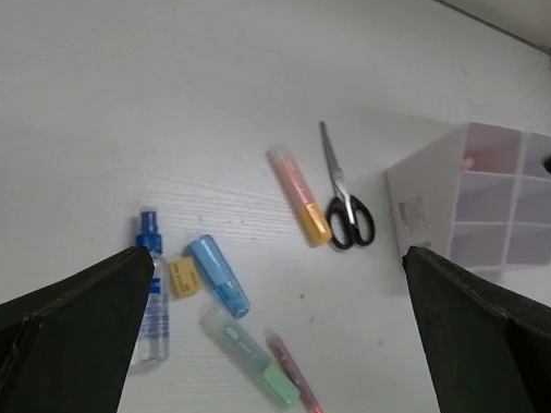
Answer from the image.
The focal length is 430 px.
[INFO] pixel x=359, y=88 depth (from camera) (cm): 55.8
[INFO] line length pixel x=531, y=247 to pixel x=280, y=395 (cm): 36.7
[INFO] pixel x=49, y=16 z distance from camera (cm): 40.8
